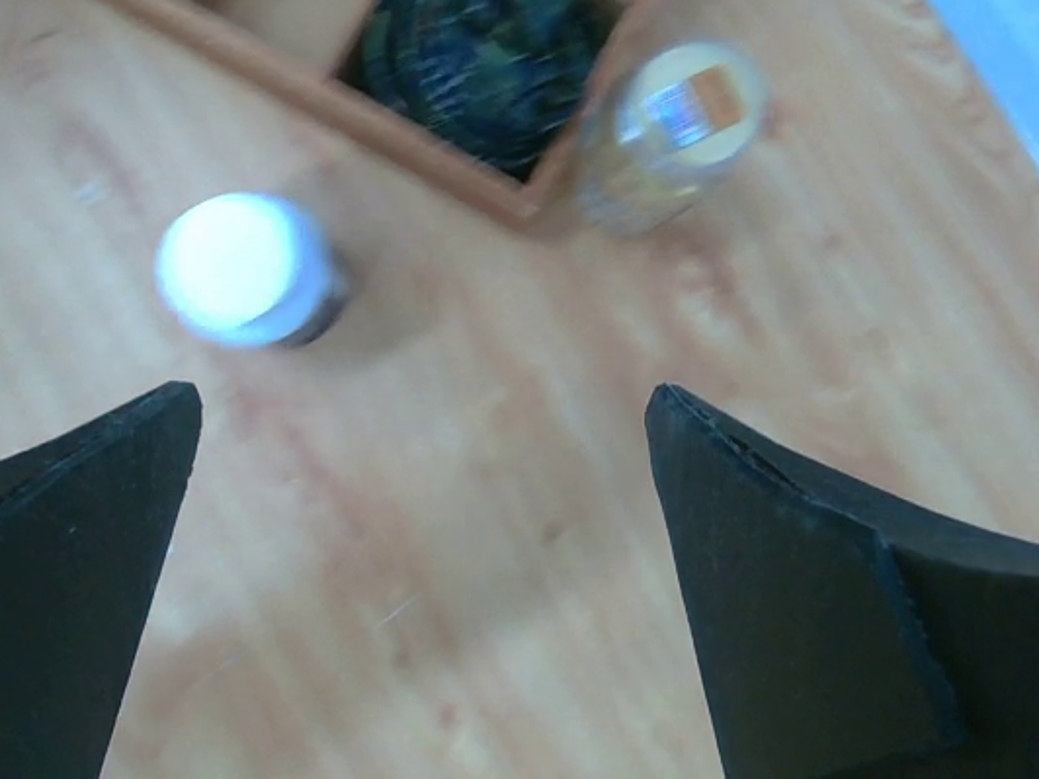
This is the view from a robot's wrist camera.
The camera sees the jar at pixel column 664, row 135 at a depth of 22.8cm.
Width-wise, the jar at pixel column 664, row 135 comes in at 4.5cm.
